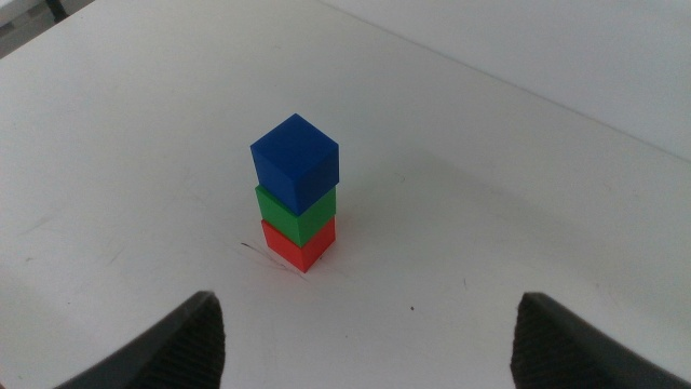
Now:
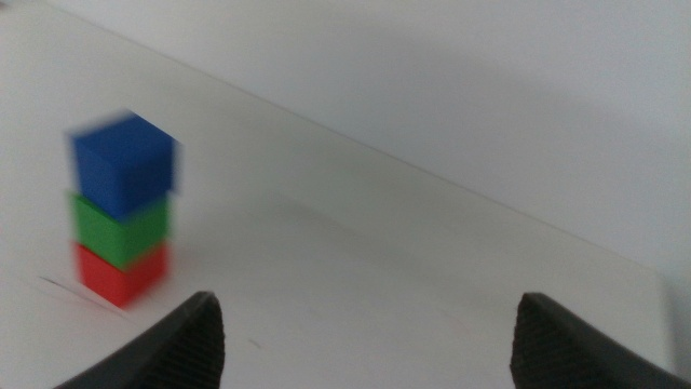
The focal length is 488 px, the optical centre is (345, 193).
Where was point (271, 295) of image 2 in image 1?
[426, 261]
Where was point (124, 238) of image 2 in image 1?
[301, 224]
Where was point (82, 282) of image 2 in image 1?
[270, 249]
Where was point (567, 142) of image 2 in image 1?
out of view
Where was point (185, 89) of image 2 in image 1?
[337, 39]
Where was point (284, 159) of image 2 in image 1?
[435, 111]
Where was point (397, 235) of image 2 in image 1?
[555, 194]
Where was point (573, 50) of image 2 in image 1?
out of view
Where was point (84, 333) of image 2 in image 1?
[276, 293]
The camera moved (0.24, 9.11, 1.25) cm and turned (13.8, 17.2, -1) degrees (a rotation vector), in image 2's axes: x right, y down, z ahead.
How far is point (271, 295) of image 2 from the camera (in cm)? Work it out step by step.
Same point in image 1: (426, 261)
Lens distortion: small
Without the rotation = (426, 261) rotated by (-13.8, -17.2, 1) degrees = (276, 388)
Parallax in y = 388 - 295 = 93 px
Pixels from centre = 388 - 193 = 195 px
Depth = (focal length * move down - pixels from centre * move ahead) / parallax = (488 * 9.11 - 195 * 1.25) / 93 = (4445.68 - 243.75) / 93 = 4201.93 / 93 = 45.2 cm
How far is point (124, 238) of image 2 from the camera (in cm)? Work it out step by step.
Same point in image 1: (301, 224)
Lens distortion: small
Without the rotation = (301, 224) rotated by (-13.8, -17.2, 1) degrees = (136, 352)
Parallax in y = 352 - 238 = 114 px
Pixels from centre = 352 - 193 = 159 px
Depth = (focal length * move down - pixels from centre * move ahead) / parallax = (488 * 9.11 - 159 * 1.25) / 114 = (4445.68 - 198.75) / 114 = 4246.93 / 114 = 37.3 cm
